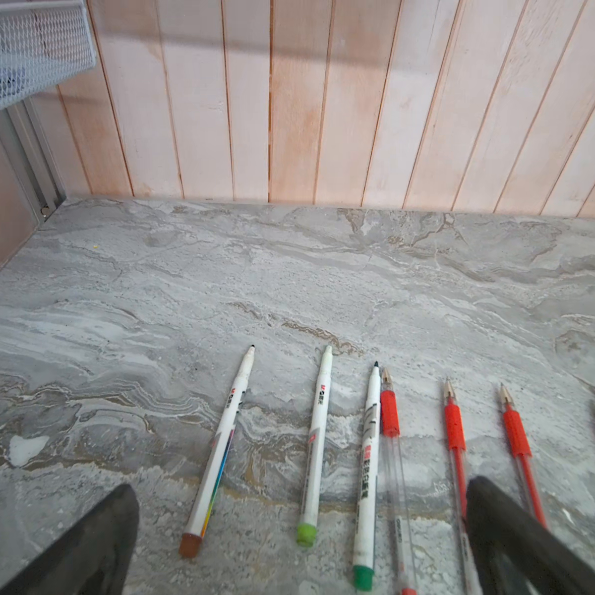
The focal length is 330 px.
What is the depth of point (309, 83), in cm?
39.6
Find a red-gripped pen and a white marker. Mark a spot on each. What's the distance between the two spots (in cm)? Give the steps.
Red-gripped pen: pixel (520, 449), depth ≈ 21.3 cm
White marker: pixel (322, 391), depth ≈ 23.2 cm
Gap in the image plane ≈ 13.0 cm
Depth gap = 23.2 - 21.3 = 1.9 cm
Distance = √(gap in the image plane² + depth gap²) = √(13.0² + 1.9²) = 13.1 cm
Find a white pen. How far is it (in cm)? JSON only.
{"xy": [193, 534], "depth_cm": 16.7}
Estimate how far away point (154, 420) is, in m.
0.22
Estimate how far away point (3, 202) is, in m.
0.37
